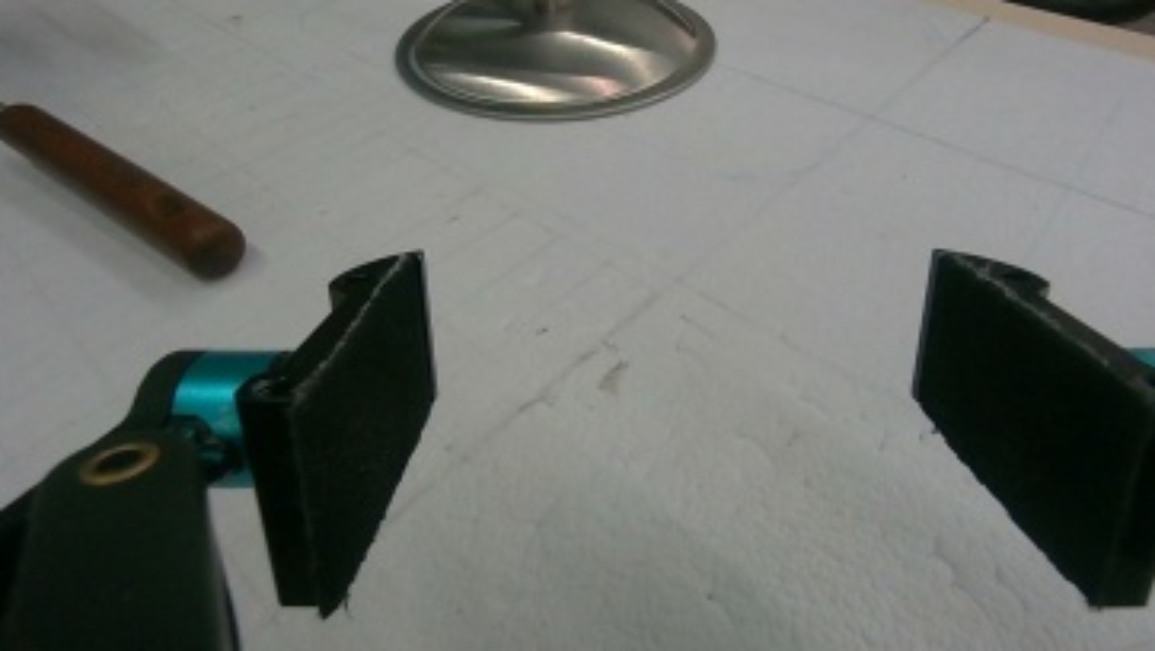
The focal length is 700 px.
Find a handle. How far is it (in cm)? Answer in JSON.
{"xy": [173, 221], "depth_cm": 20.0}
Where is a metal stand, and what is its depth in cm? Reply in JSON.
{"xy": [553, 49], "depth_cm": 29.5}
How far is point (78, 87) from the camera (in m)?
0.303
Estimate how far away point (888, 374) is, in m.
0.173
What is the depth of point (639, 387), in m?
0.172
